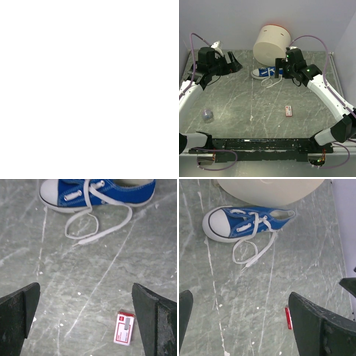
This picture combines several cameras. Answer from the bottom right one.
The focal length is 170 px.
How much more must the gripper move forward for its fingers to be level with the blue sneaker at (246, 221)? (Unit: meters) around 0.279 meters
